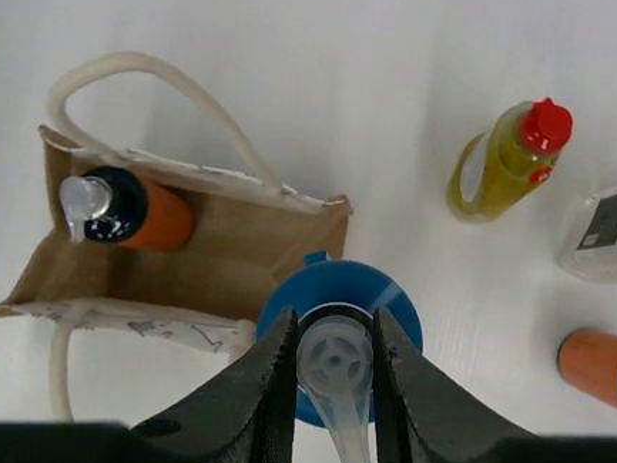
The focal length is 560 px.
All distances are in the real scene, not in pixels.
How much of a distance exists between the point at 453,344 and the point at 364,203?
15.5 cm

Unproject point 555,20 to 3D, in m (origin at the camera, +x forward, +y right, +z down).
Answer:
(0.525, 0.239, -0.205)

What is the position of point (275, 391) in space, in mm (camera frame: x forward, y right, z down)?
(95, -5, 27)

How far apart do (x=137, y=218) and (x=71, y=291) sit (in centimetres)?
9.7

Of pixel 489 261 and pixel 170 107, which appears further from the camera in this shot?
pixel 170 107

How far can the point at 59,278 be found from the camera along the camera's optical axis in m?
0.422

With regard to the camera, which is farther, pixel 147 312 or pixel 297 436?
pixel 297 436

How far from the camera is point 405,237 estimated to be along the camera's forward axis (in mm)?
519

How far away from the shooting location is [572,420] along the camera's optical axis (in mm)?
491

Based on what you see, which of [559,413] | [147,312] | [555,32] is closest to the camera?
[147,312]

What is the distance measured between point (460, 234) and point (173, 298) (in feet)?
0.902

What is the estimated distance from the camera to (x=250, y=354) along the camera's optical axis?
0.354 feet

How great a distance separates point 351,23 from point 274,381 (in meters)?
0.504

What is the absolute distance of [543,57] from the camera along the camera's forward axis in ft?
1.715

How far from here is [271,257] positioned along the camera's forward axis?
0.524 meters

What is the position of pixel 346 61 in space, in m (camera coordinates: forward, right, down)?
(0.538, 0.038, -0.163)

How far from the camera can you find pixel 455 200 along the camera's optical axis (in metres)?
0.493

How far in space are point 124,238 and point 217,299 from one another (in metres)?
0.139

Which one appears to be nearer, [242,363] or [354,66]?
[242,363]

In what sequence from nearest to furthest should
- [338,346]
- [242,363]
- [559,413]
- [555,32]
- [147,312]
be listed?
[242,363] < [338,346] < [147,312] < [559,413] < [555,32]

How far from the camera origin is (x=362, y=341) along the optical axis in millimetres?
133

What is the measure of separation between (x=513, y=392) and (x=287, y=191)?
29.3 cm

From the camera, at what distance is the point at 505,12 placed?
1.739 ft
